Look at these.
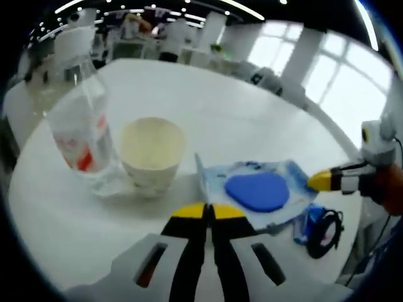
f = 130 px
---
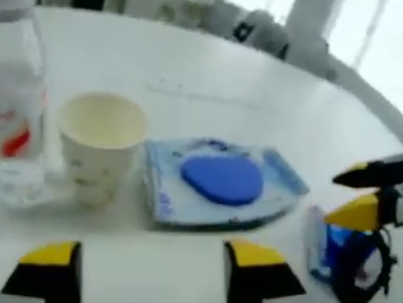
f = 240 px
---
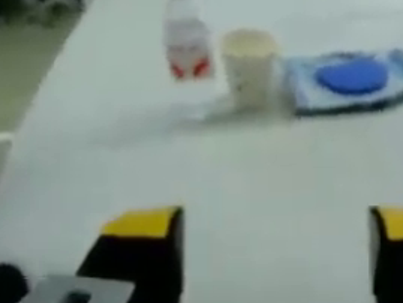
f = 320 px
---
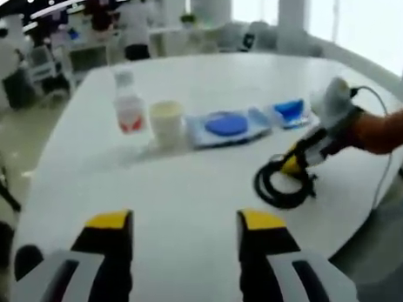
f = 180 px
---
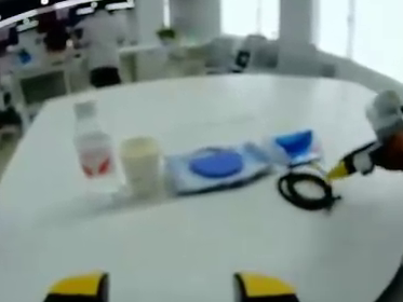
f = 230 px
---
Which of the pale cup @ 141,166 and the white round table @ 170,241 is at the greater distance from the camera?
I'd go with the pale cup.

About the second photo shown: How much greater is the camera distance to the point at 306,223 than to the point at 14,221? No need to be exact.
148 millimetres behind.

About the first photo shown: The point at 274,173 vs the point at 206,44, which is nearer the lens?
I'd say the point at 274,173.

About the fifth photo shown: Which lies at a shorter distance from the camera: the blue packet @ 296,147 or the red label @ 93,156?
The red label is in front.

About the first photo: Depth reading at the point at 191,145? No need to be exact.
Looks like 242 millimetres.

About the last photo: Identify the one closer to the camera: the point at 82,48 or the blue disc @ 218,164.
The blue disc @ 218,164 is in front.

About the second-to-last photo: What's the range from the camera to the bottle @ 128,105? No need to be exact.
About 297 millimetres.

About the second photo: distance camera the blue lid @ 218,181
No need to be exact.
Approximately 264 millimetres.

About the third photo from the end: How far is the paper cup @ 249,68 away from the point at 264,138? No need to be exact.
~81 millimetres

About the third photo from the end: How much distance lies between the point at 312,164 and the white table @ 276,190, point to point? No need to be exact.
Looks like 52 millimetres.

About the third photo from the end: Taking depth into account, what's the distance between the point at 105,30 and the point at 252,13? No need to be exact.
304 millimetres or so.

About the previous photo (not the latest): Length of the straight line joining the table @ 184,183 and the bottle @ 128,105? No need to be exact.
168 millimetres

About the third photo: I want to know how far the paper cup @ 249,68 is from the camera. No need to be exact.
The camera is 340 millimetres from the paper cup @ 249,68.

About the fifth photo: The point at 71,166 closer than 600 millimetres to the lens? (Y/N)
Y

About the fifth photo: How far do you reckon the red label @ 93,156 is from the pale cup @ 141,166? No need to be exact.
It's about 77 millimetres.

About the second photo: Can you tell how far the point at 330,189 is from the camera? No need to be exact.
386 millimetres or so.

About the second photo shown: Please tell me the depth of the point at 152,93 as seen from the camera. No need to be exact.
I'd say 384 millimetres.

